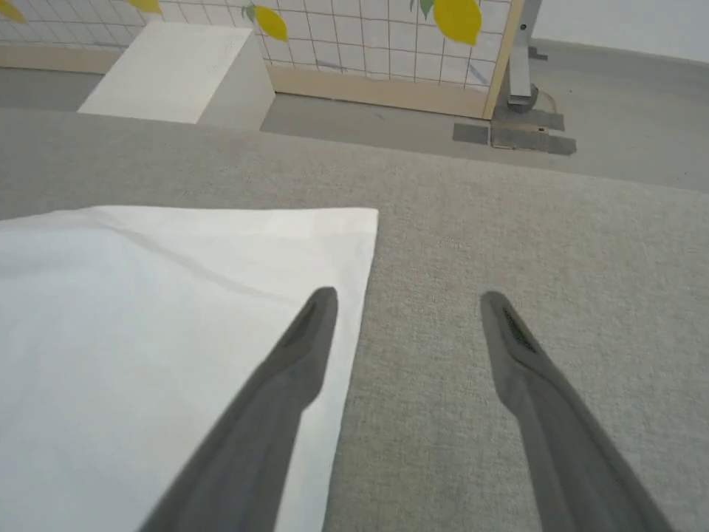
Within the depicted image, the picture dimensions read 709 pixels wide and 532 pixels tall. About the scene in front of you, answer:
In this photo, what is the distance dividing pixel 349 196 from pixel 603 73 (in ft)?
2.770

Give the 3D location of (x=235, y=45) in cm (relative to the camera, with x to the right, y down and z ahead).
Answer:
(-21.2, -39.8, 67.6)

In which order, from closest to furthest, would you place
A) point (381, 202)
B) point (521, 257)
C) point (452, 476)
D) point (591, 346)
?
point (452, 476) → point (591, 346) → point (521, 257) → point (381, 202)

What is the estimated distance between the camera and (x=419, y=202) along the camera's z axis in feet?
0.751

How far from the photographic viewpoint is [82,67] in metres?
0.894

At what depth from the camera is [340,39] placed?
2.190ft

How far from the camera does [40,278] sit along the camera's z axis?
0.215 meters

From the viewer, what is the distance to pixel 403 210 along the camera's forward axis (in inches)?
8.85

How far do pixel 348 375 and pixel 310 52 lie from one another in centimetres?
70.8

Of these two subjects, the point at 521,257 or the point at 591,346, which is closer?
the point at 591,346

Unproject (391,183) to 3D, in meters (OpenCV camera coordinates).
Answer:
(0.025, -0.054, 0.239)

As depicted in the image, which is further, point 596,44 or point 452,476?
point 596,44

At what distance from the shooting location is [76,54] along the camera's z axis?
0.862 metres

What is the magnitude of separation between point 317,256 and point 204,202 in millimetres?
87

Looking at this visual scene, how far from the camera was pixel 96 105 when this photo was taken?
0.640 m

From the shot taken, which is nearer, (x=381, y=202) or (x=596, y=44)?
(x=381, y=202)

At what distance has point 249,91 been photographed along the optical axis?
2.387ft

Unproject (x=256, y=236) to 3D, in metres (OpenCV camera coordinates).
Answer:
(-0.055, -0.016, 0.216)

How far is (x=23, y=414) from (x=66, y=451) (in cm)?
3.1

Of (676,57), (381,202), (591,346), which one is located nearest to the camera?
(591,346)

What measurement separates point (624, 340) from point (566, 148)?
0.653 meters

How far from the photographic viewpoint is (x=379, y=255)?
20.8cm
